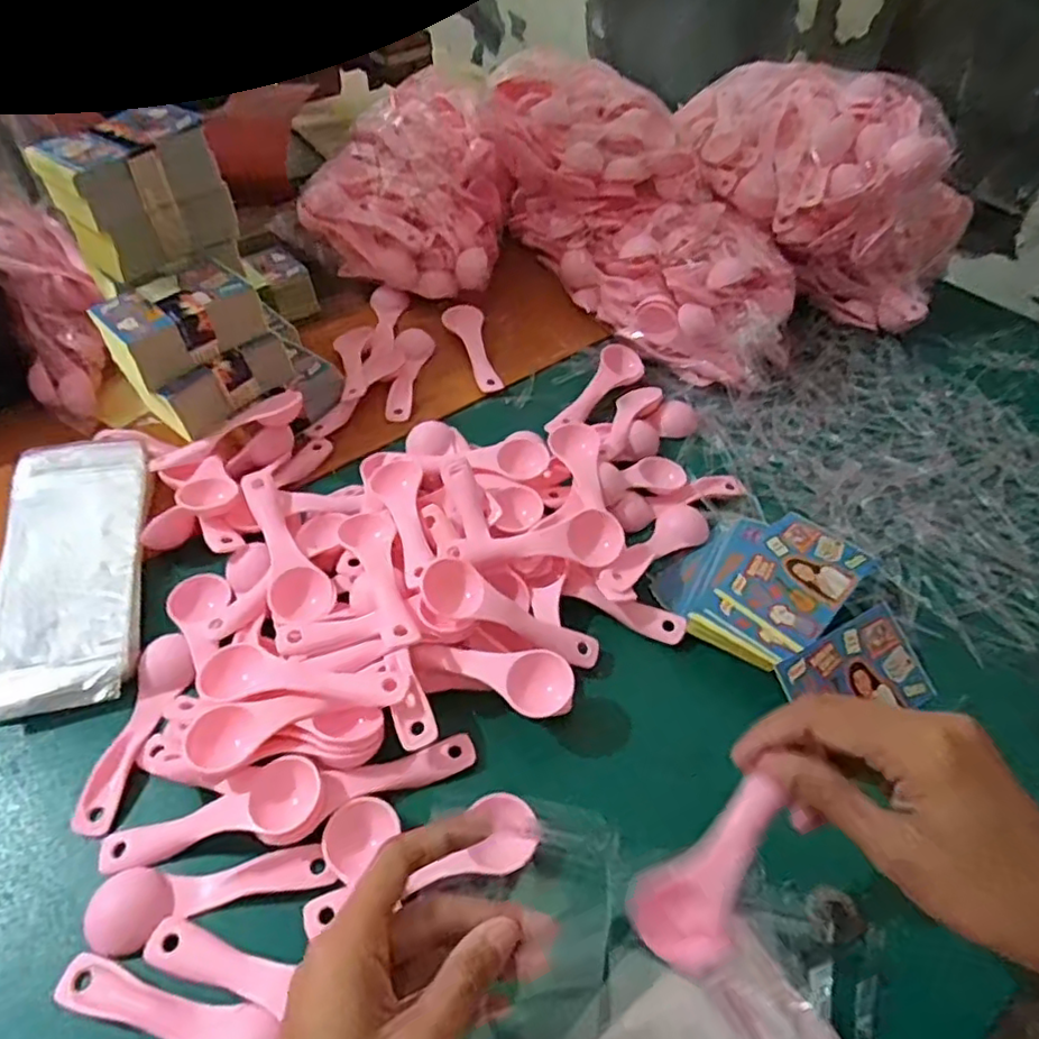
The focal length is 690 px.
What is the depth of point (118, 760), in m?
0.369
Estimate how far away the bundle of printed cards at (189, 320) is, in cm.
47.2
